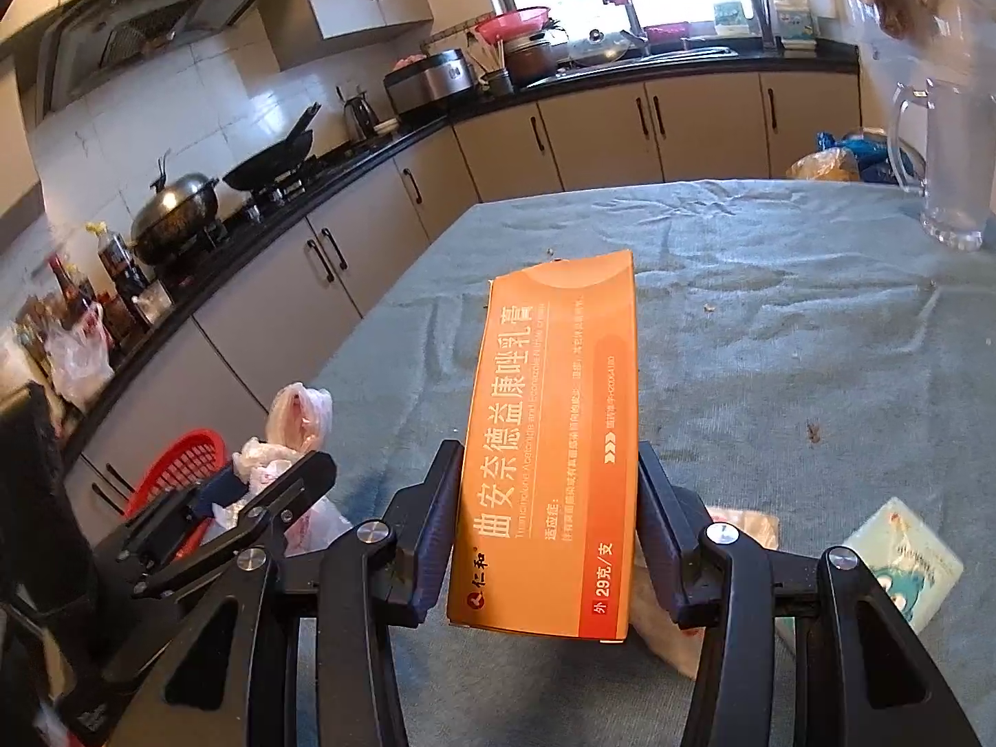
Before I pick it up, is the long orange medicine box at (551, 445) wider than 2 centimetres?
yes

